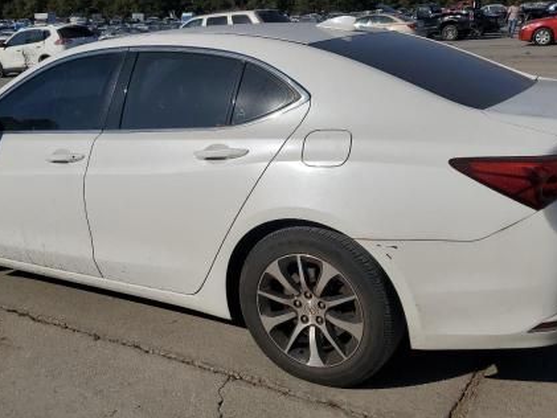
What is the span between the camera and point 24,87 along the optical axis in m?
4.15

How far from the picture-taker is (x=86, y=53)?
3.95 metres

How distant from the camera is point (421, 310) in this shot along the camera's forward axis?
2.98 meters

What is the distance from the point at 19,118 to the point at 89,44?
0.61m

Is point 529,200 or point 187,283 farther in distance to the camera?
point 187,283

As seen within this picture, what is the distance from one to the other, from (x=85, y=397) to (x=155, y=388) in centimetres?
31

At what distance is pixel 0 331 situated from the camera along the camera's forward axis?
12.9 ft

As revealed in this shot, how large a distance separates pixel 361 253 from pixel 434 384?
74 centimetres

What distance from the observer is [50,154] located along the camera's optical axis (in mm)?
3857

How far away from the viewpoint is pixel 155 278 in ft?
11.9

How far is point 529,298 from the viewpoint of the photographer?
2.83m

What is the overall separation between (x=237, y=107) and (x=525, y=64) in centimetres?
1911

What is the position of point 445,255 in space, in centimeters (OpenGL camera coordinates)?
(64, -18, -288)

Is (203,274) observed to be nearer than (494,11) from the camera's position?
Yes

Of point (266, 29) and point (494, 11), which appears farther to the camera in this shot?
point (494, 11)

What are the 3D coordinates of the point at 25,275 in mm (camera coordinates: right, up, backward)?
(-1672, -443, -4762)

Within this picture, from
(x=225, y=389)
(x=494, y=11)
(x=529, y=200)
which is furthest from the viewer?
(x=494, y=11)

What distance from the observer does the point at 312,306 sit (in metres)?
3.19

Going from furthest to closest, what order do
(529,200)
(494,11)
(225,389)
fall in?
(494,11)
(225,389)
(529,200)

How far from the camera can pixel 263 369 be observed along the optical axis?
346 cm

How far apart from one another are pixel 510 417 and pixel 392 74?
1498 mm

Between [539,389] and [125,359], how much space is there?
190cm

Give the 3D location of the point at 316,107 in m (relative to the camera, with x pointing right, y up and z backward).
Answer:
(0.16, 0.43, -3.17)
